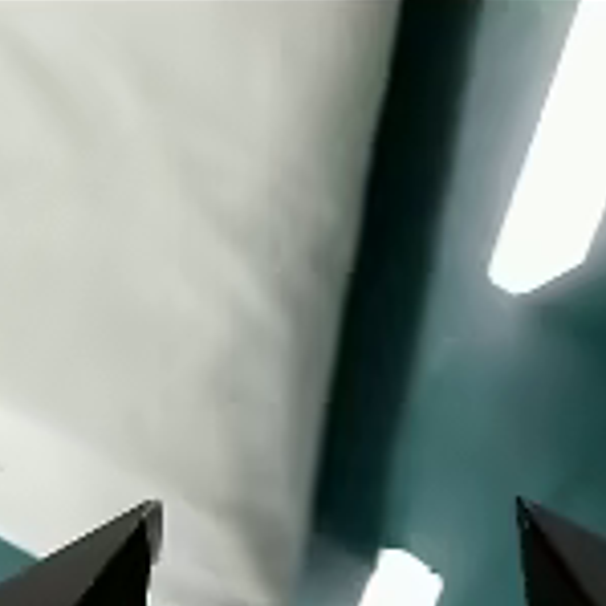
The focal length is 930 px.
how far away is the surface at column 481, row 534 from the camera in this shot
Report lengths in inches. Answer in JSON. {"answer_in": 8}
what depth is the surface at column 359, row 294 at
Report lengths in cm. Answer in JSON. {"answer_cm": 19}
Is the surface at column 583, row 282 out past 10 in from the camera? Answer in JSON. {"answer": false}
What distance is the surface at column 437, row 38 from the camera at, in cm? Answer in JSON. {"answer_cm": 16}
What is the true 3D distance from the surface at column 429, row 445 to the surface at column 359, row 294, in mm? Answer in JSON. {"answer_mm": 35}
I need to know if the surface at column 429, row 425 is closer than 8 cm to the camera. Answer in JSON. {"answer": false}
